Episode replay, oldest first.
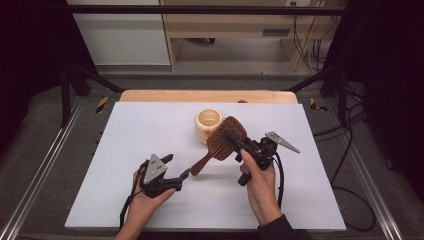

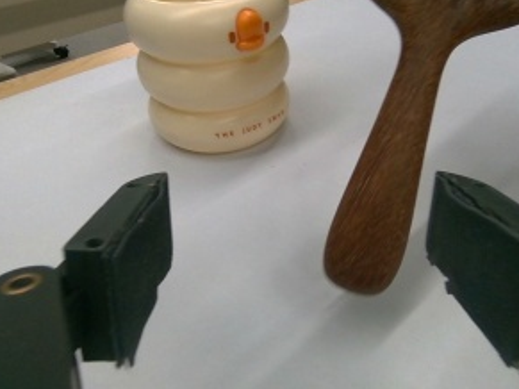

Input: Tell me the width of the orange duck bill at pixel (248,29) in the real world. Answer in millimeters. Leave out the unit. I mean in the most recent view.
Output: 17
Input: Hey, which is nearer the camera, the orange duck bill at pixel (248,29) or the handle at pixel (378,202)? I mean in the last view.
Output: handle
